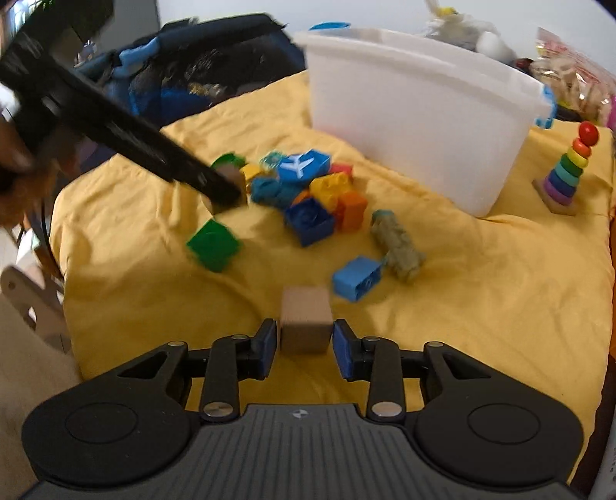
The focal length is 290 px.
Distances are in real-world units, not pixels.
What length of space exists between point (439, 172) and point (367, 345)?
21.0cm

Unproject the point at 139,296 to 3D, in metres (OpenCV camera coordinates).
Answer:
(-0.126, 0.028, 0.191)

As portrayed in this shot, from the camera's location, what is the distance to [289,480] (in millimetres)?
38

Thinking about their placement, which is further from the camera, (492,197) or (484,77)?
(492,197)

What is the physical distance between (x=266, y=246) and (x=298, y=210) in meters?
0.038

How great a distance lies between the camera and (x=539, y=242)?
0.219 meters

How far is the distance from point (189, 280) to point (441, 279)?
190mm

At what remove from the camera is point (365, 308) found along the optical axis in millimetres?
191

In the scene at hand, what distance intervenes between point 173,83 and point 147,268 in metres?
1.070

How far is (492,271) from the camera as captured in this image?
8.06 inches

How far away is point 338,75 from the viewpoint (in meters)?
0.244

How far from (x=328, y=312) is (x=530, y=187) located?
0.335 metres

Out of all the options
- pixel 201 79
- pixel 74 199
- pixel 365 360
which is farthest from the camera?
pixel 201 79

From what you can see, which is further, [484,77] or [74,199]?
[74,199]

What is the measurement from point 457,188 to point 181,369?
260 millimetres

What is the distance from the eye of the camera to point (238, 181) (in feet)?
0.673

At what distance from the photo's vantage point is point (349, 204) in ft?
0.710

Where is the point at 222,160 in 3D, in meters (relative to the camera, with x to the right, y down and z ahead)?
(-0.085, -0.102, 0.272)

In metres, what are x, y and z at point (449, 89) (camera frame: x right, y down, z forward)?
(0.113, -0.134, 0.176)

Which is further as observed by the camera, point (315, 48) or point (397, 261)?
point (315, 48)

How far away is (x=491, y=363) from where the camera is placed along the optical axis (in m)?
0.159

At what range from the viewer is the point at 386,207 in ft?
0.824

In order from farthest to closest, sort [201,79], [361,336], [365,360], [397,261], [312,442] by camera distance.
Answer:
[201,79]
[397,261]
[361,336]
[365,360]
[312,442]
